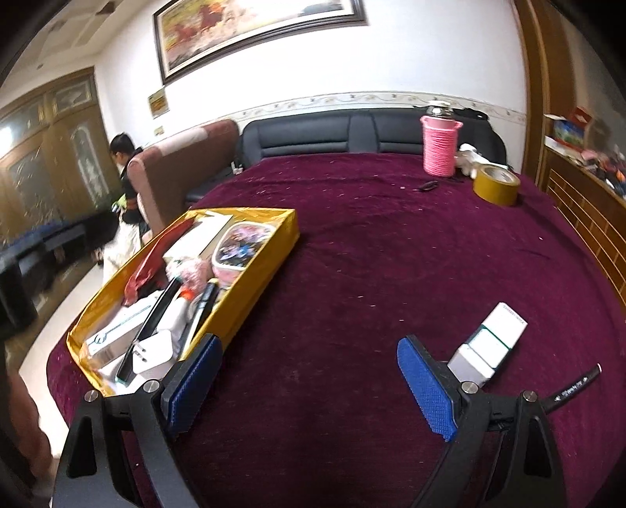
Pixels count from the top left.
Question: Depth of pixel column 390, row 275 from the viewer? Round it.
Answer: About 10 in.

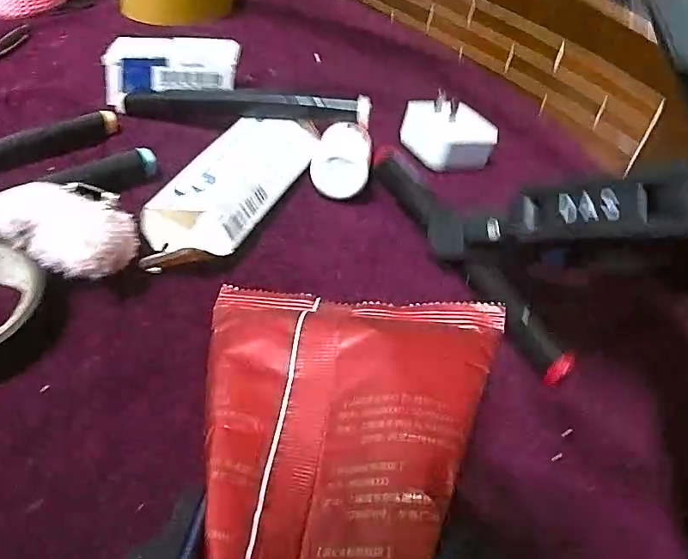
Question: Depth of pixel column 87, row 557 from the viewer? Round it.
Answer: About 5 in.

